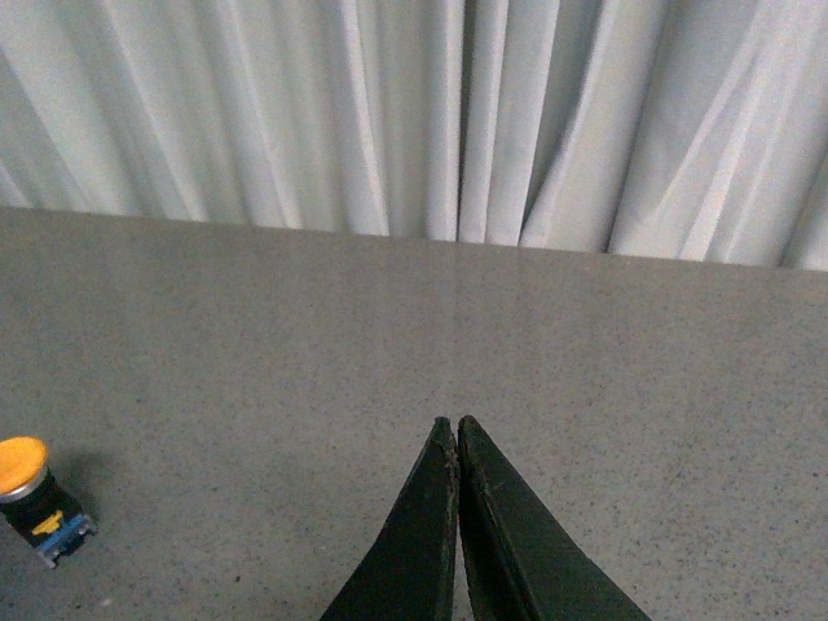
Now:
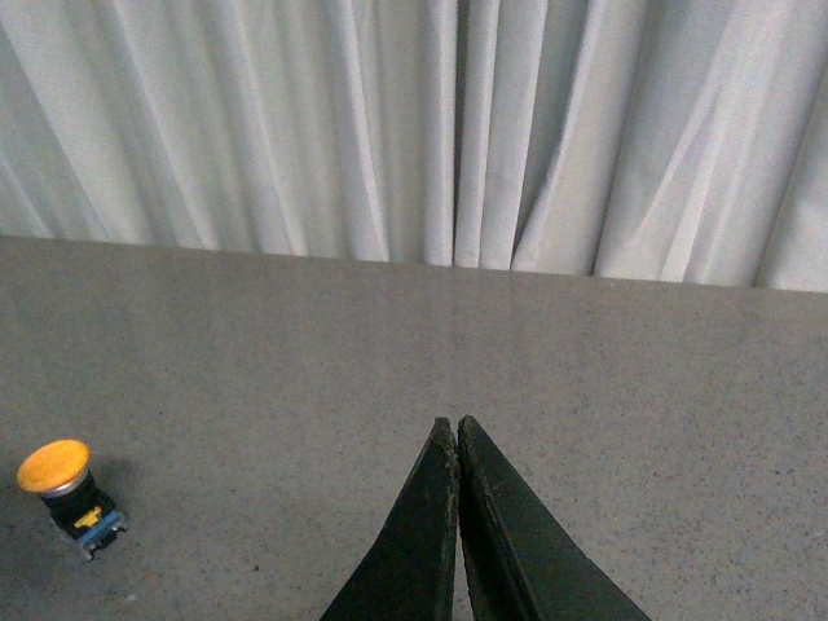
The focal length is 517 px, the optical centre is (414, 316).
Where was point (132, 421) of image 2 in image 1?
[107, 409]
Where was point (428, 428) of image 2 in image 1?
[429, 424]
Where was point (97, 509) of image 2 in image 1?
[59, 513]
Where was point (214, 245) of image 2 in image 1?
[202, 216]
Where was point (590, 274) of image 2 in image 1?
[605, 251]
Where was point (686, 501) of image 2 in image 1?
[714, 506]
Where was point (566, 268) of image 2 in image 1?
[579, 244]
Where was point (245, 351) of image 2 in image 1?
[232, 332]
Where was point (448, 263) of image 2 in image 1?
[452, 237]
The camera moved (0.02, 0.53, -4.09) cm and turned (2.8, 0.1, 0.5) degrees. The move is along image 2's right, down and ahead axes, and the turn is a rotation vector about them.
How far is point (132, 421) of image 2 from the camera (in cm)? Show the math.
Match in image 1: (107, 409)
Lens distortion: small
Without the rotation = (107, 409) rotated by (-2.8, -0.1, -0.5) degrees = (104, 438)
Shift in x = 104 - 132 = -28 px
Pixels from centre = 104 - 414 = -310 px
Depth = (focal length * move right - pixels from centre * move ahead) / shift = (517 * 0.02 - (-310) * (-4.09)) / (-28) = (10.34 - 1267.9) / (-28) = -1257.56 / (-28) = 44.9 cm
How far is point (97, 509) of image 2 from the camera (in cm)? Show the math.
Match in image 1: (59, 513)
Lens distortion: small
Without the rotation = (59, 513) rotated by (-2.8, -0.1, -0.5) degrees = (52, 546)
Shift in x = 52 - 97 = -45 px
Pixels from centre = 52 - 414 = -362 px
Depth = (focal length * move right - pixels from centre * move ahead) / shift = (517 * 0.02 - (-362) * (-4.09)) / (-45) = (10.34 - 1480.58) / (-45) = -1470.24 / (-45) = 32.7 cm
